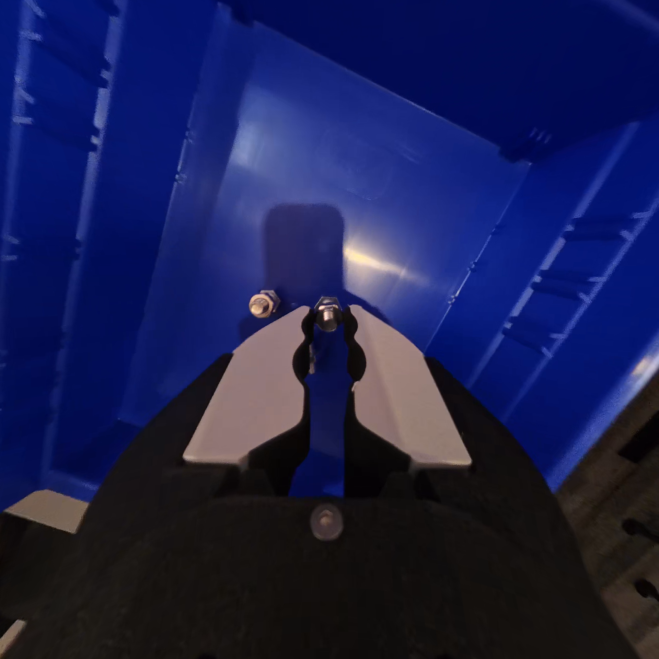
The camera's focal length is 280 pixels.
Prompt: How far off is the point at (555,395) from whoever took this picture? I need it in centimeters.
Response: about 10.0 centimeters

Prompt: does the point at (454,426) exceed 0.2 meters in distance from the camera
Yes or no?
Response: no

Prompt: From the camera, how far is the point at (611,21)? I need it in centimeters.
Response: about 8.2 centimeters

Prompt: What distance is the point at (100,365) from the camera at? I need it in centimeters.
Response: about 16.6 centimeters

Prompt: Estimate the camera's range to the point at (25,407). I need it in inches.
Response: about 5.2 inches

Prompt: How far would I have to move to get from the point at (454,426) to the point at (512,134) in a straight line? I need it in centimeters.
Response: about 15.4 centimeters

